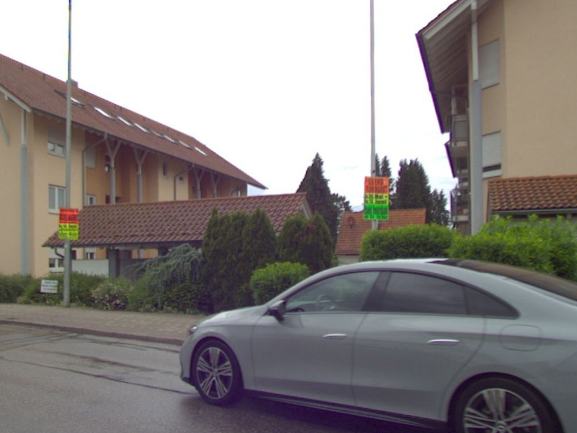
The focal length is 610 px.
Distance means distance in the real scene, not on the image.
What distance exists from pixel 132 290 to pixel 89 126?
14.6m

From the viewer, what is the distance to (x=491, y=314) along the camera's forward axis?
4396 millimetres

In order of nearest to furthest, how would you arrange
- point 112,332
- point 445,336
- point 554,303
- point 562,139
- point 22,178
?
point 554,303, point 445,336, point 112,332, point 562,139, point 22,178

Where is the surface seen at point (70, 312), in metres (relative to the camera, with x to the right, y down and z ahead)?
(-5.79, 2.46, 15.55)

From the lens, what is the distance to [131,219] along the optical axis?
2058 centimetres

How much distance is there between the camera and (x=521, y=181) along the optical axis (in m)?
16.0

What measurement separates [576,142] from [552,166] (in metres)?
0.89

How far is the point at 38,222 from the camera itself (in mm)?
27237

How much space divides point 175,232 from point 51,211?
12203mm

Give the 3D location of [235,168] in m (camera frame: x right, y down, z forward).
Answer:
(-4.91, -4.17, 54.65)

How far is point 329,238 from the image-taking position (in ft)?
48.6

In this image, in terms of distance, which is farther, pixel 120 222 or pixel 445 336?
pixel 120 222

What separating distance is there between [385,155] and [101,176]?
51.8m

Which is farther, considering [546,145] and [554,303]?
[546,145]

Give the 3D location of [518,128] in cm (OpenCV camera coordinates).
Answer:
(674, -251, 1922)

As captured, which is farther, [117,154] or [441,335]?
[117,154]

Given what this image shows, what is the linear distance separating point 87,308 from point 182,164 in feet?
87.2

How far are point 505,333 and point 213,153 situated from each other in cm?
5213

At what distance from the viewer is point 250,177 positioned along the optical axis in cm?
5520

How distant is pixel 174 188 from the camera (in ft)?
134

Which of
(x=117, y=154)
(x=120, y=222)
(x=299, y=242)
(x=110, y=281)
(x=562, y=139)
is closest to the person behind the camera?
(x=299, y=242)

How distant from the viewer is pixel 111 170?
33.6m

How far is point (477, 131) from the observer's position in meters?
19.5
